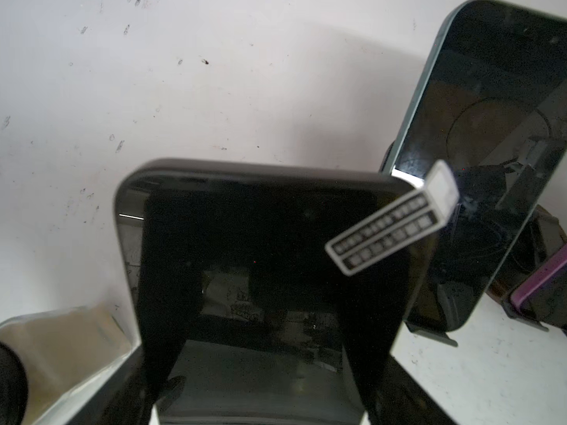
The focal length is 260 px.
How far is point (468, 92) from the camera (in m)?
0.116
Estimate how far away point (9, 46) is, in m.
0.244
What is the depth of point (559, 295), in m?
0.167
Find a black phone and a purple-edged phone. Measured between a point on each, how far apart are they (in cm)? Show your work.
Black phone: at (519, 68), depth ≈ 11.2 cm
Purple-edged phone: at (563, 300), depth ≈ 16.8 cm
Offset across the image ≈ 14.1 cm
Depth offset = 16.8 − 11.2 = 5.6 cm
Total distance = √(offset across the image² + depth offset²) = √(14.1² + 5.6²) = 15.2 cm
